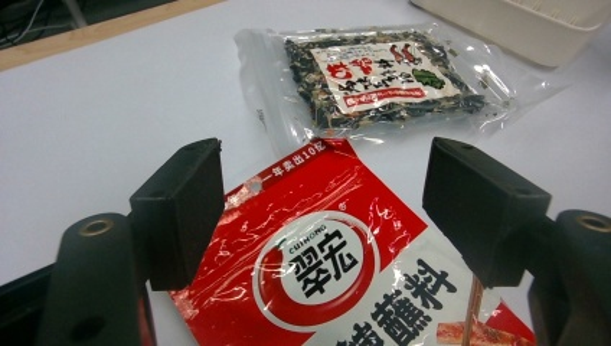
Estimate how far from the lens the red packet @ (339, 265) is.
A) 92 mm B) 194 mm
-> B) 194 mm
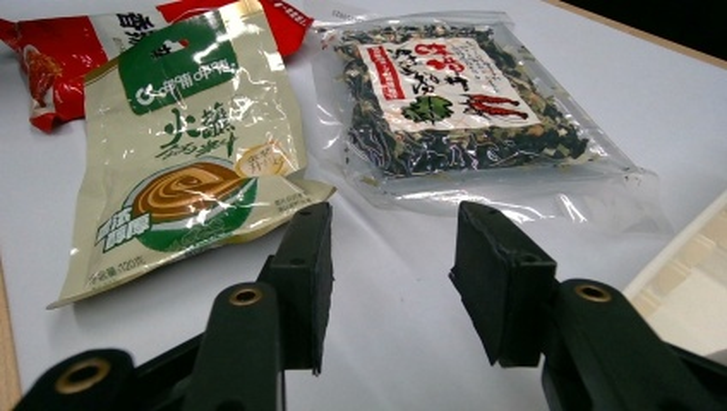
Estimate how far from the lens the cream divided box @ (686, 274) is.
A) 664 mm B) 172 mm C) 88 mm D) 338 mm
-> B) 172 mm
